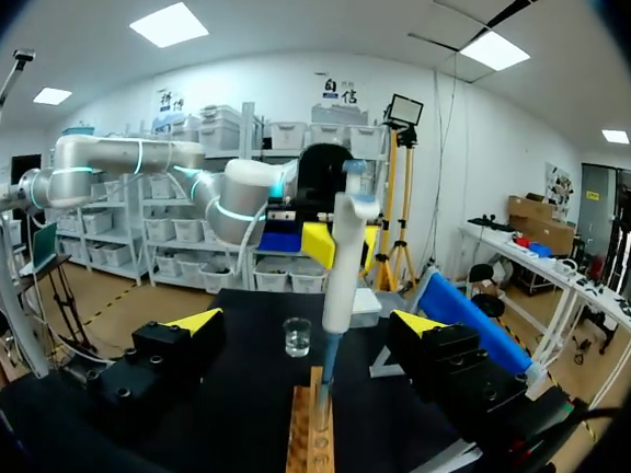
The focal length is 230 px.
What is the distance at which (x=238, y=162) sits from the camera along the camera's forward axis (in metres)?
0.377

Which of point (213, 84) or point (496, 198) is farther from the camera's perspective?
point (496, 198)

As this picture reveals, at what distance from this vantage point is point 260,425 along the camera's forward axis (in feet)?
1.018

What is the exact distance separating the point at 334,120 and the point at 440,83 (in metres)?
1.492

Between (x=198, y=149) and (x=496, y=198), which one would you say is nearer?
(x=198, y=149)

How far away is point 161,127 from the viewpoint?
6.941 ft

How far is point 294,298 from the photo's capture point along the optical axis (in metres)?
0.794

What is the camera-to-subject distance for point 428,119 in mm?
2169

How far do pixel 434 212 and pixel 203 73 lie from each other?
317.3 cm

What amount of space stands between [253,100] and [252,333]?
235.0 cm

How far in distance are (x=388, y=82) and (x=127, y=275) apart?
12.275ft

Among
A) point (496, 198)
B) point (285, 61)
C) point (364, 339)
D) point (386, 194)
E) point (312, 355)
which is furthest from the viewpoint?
point (496, 198)

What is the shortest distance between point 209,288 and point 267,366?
1712 millimetres

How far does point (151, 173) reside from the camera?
0.543 metres

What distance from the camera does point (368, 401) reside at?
378 mm

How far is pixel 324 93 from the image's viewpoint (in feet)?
6.901

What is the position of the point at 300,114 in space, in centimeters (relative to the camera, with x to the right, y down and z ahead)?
(-14.6, -126.4, 215.9)

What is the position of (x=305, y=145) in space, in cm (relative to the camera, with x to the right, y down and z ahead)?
(-8.3, -75.4, 180.5)

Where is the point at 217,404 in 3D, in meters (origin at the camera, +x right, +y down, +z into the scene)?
(-0.191, 0.337, 0.339)

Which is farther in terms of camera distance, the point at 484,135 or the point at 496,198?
the point at 496,198

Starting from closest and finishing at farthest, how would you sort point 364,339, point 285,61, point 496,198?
point 364,339
point 285,61
point 496,198

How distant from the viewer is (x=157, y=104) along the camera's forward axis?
6.675 ft

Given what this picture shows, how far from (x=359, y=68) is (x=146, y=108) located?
268.0 cm
